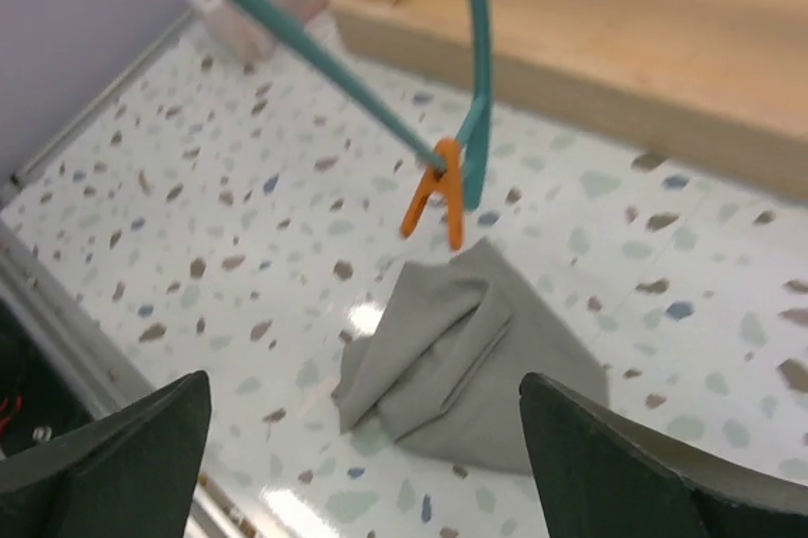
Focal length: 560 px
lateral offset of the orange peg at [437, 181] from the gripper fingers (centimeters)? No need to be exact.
4 cm to the right
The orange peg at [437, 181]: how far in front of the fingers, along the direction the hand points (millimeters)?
Approximately 160 mm
